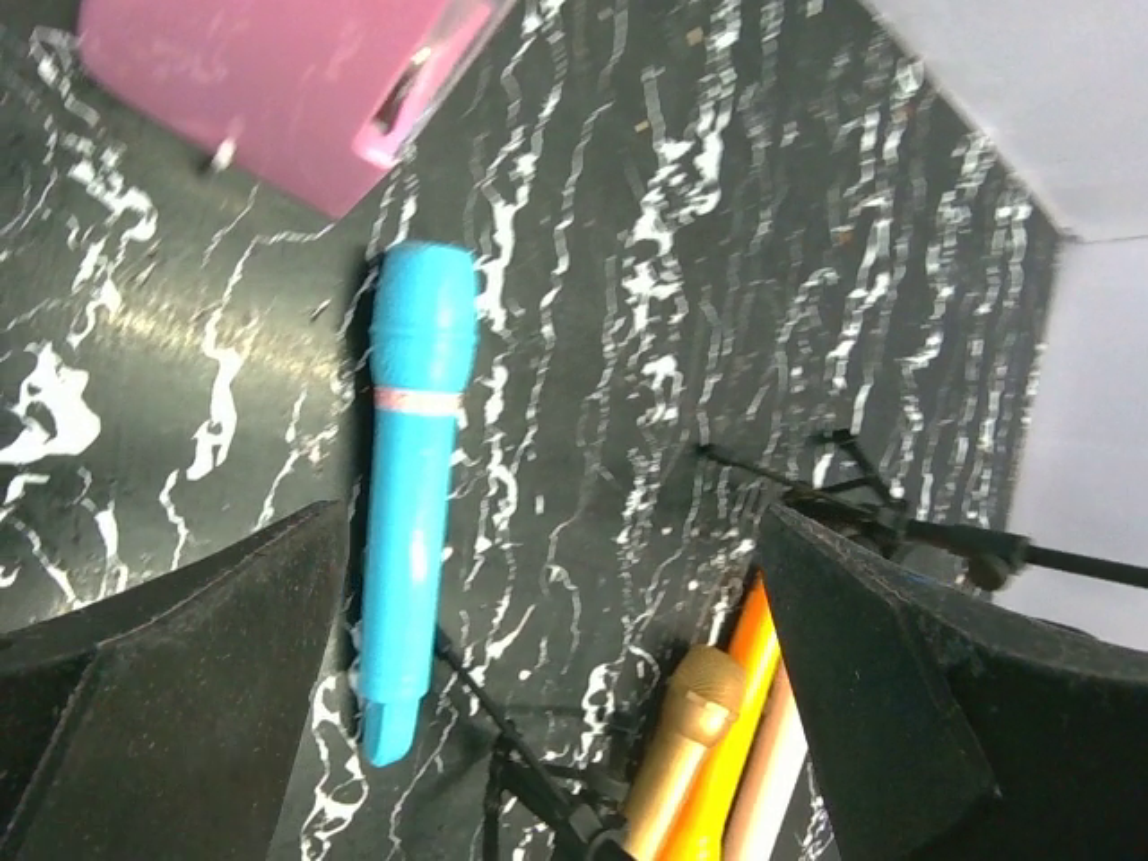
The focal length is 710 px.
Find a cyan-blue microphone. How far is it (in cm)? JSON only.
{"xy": [424, 327], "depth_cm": 28.6}
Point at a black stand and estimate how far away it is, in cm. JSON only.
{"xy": [994, 555], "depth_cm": 37.3}
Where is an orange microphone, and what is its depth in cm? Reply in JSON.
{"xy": [695, 834], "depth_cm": 43.8}
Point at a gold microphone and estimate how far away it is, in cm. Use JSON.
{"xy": [707, 682], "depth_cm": 43.0}
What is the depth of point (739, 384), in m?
0.474
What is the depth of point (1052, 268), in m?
0.780
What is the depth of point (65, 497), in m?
0.253
